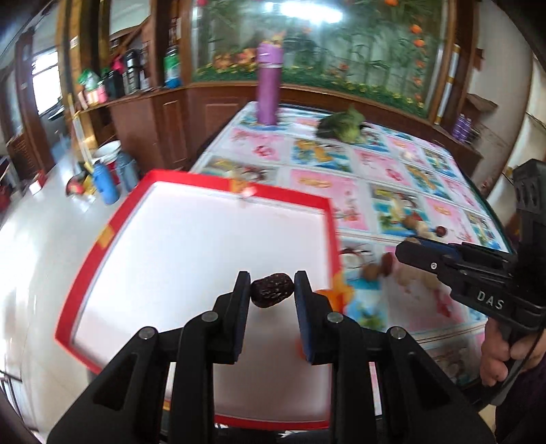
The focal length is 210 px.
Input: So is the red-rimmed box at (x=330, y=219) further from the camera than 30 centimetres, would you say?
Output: Nope.
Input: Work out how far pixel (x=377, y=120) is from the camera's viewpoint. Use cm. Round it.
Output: Maybe 116 centimetres.
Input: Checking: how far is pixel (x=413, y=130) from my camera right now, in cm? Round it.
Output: Roughly 115 centimetres.
